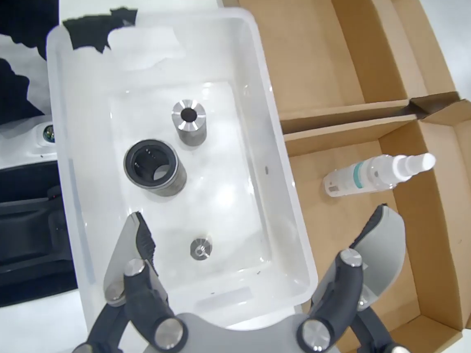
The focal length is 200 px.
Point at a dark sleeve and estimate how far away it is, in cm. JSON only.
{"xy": [154, 167], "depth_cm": 24.9}
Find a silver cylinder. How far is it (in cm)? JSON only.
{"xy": [189, 121], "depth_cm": 22.1}
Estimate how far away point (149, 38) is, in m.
0.193
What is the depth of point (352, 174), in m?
0.232
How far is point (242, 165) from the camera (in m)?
0.279
